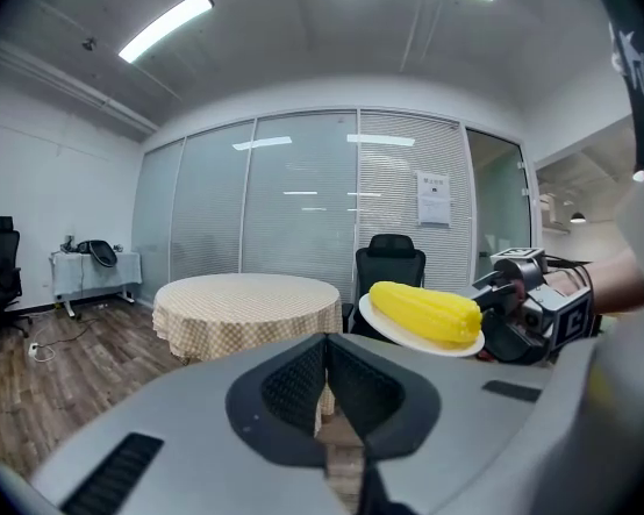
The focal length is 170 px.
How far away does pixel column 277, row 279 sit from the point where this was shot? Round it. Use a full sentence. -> Relative to the camera, pixel column 277, row 279 sits at a depth of 1.2 m.
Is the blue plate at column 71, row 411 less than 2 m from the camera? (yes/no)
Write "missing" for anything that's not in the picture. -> missing
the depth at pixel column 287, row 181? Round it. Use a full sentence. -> The distance from the camera to pixel column 287, row 181 is 1.5 m.
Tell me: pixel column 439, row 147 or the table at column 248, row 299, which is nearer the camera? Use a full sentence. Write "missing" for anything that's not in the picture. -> Between the table at column 248, row 299 and pixel column 439, row 147, the nearer to the camera turns out to be the table at column 248, row 299.
